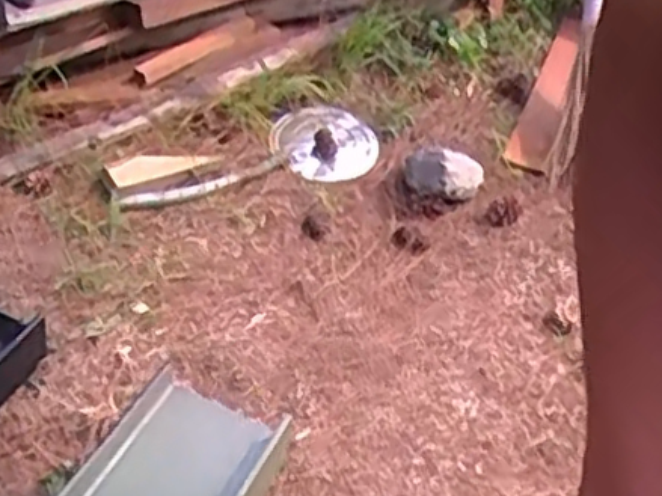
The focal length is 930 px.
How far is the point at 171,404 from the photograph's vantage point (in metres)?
1.01

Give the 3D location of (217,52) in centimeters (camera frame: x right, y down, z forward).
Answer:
(-20.4, -35.4, 166.3)

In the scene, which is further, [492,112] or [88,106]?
[492,112]

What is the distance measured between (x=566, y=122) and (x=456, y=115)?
0.647 ft

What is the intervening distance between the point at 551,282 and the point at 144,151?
2.135 ft

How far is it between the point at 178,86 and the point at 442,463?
2.601 ft

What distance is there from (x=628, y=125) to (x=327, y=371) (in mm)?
823

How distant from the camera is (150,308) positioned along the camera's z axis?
123.1 centimetres

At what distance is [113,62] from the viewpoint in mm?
1544

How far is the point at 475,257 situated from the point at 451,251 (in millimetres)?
37

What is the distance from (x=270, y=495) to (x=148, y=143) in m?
0.65

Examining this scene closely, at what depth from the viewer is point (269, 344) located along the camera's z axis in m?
1.22

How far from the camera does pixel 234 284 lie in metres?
1.30

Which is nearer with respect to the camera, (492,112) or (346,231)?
(346,231)

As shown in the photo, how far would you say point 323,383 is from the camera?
1.19 meters

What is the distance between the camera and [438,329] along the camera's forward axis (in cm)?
128.9

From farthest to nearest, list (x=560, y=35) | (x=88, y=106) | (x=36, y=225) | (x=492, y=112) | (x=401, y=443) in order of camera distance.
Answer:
(x=560, y=35) > (x=492, y=112) > (x=88, y=106) > (x=36, y=225) > (x=401, y=443)

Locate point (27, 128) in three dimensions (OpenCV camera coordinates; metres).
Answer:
(-0.478, -0.187, 1.449)

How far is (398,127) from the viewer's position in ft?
5.31

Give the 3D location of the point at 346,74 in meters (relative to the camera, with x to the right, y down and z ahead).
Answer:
(0.027, -0.312, 1.669)

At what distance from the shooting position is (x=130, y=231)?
133.6cm

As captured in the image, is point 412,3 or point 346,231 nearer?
point 346,231

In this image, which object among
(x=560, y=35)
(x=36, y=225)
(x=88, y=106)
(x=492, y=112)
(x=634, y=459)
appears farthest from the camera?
(x=560, y=35)
